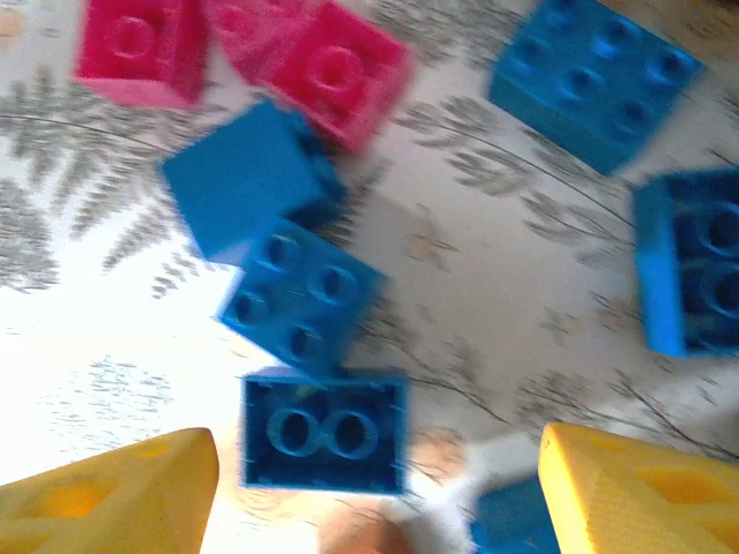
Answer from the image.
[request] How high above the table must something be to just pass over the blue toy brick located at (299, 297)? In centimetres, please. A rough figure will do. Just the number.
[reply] 4
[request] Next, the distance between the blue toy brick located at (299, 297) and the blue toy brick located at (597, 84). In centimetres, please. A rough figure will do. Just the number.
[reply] 10
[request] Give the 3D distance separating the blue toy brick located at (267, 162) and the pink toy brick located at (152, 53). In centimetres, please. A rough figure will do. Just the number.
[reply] 6
